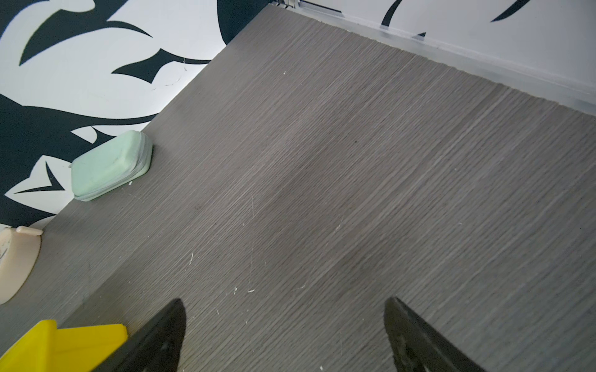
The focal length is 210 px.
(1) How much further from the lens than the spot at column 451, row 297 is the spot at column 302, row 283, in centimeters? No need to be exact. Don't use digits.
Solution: four centimetres
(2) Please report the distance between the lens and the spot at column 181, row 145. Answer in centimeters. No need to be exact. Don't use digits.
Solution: thirty-five centimetres
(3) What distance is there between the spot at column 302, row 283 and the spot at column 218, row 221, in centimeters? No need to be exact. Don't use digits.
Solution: twelve centimetres
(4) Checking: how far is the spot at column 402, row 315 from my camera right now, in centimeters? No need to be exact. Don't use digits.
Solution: eight centimetres
